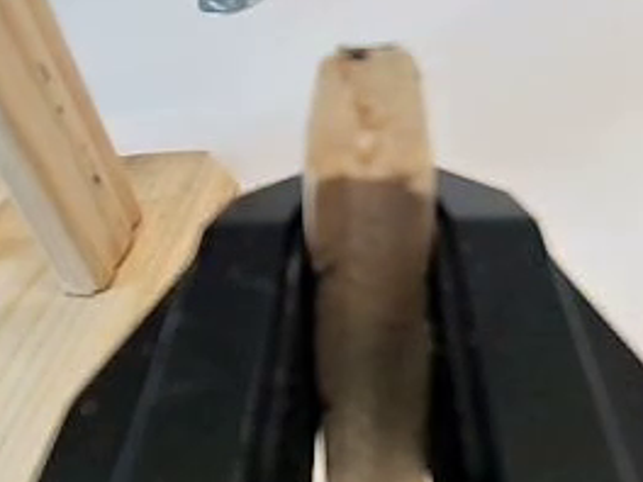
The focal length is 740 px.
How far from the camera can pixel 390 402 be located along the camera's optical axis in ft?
0.268

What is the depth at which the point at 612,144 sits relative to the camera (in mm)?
246

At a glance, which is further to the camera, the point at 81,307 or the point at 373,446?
the point at 81,307

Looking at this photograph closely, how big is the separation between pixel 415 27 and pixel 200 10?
0.148 meters

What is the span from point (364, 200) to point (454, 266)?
1.1 cm

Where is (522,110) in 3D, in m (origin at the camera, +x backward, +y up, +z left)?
(-0.273, 0.049, -0.076)

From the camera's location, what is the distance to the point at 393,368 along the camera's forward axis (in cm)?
8.0

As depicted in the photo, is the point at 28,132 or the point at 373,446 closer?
the point at 373,446

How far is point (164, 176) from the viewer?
0.298 meters

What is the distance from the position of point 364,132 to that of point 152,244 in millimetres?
212

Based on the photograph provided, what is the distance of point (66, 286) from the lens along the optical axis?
27.4 cm

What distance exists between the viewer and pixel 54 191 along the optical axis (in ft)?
0.771

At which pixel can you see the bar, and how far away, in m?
[368, 283], 0.077 m

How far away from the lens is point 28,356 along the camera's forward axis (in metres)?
0.268

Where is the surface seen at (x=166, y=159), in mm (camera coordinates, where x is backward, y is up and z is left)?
(-305, 34, 64)

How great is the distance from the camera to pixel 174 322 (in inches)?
2.72

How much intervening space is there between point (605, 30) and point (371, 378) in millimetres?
245
